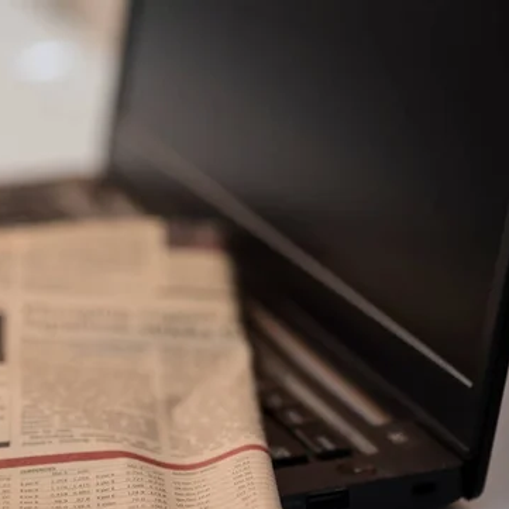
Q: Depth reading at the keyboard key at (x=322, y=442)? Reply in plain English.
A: The estimated depth of the keyboard key at (x=322, y=442) from the camera is 556 mm.
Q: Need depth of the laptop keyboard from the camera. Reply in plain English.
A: The laptop keyboard is at a depth of 565 mm.
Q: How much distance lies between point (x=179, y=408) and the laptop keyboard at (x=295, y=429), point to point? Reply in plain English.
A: Going straight from point (x=179, y=408) to the laptop keyboard at (x=295, y=429) covers 38 mm.
